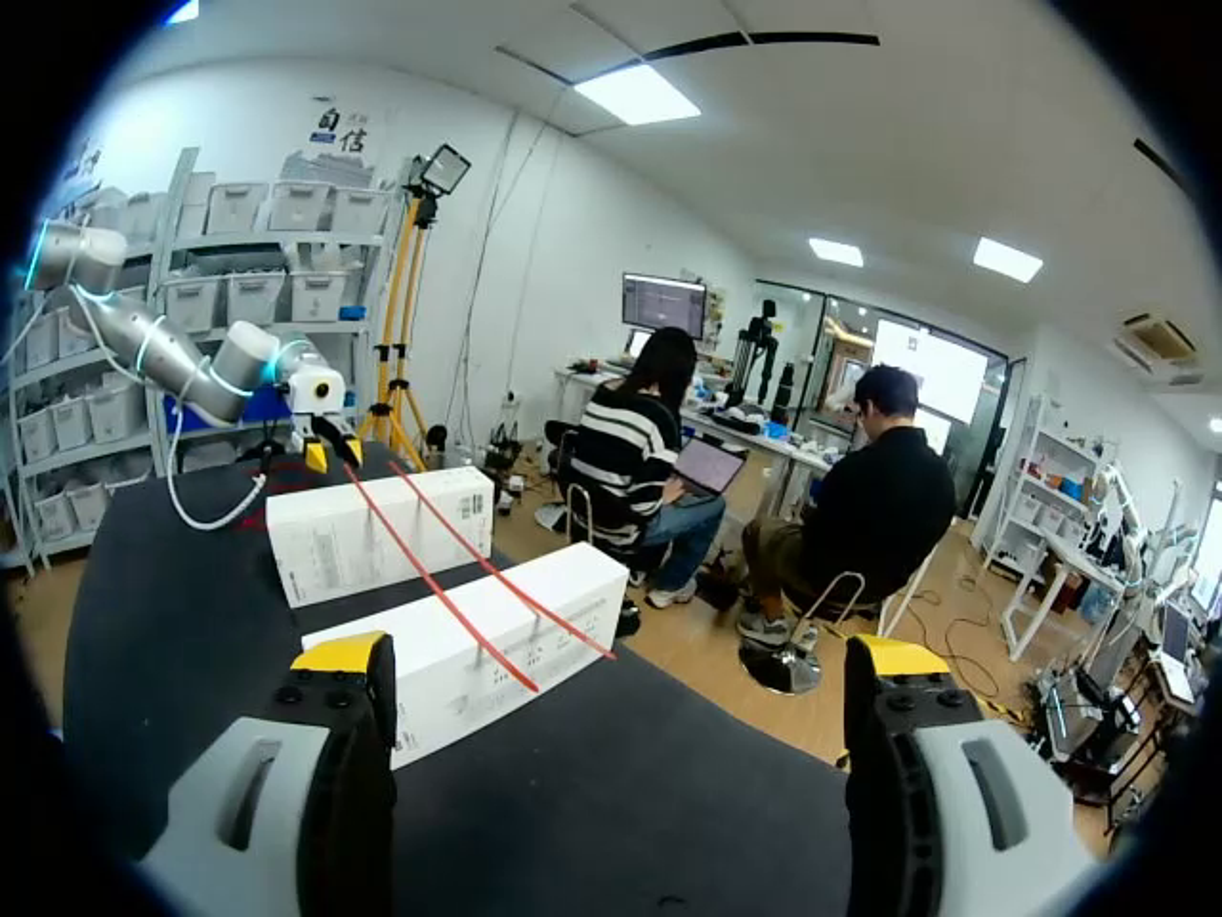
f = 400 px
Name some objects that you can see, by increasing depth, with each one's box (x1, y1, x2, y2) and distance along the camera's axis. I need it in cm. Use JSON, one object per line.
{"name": "white cardboard box", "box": [302, 543, 628, 768], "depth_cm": 23.0}
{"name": "white cardboard box", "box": [265, 468, 493, 608], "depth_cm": 33.1}
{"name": "white storage bin", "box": [292, 271, 348, 321], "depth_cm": 125.9}
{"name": "white storage bin", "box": [332, 187, 390, 235], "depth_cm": 127.1}
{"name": "large display screen", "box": [871, 319, 987, 424], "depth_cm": 138.9}
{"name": "laptop", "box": [674, 437, 747, 504], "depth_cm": 162.2}
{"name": "computer monitor", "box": [622, 273, 706, 340], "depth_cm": 244.8}

